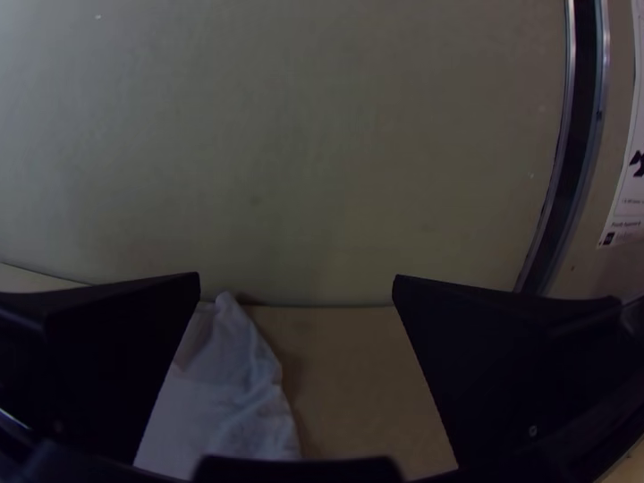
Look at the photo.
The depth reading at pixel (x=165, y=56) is three hundred twenty-one millimetres.
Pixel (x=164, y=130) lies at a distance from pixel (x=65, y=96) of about two hundred thirteen millimetres.
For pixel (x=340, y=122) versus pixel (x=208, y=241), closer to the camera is pixel (x=340, y=122).
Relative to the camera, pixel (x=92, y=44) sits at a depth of two hundred ninety-three millimetres.
